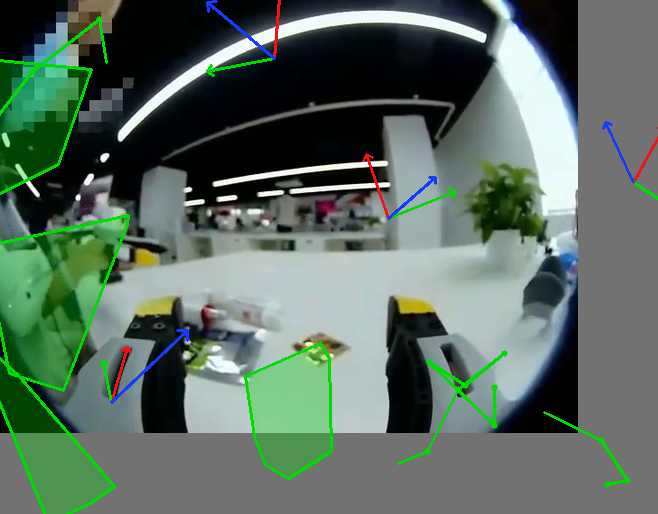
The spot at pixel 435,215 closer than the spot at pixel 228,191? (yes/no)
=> yes
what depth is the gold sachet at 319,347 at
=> 22 cm
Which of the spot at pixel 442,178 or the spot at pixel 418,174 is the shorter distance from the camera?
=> the spot at pixel 418,174
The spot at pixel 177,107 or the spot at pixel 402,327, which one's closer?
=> the spot at pixel 402,327
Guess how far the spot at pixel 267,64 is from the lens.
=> 188 cm
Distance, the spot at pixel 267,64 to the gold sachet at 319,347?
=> 272 cm
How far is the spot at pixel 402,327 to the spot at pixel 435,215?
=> 305 cm
